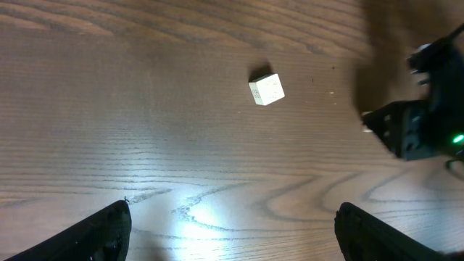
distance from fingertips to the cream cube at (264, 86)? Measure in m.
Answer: 0.209 metres
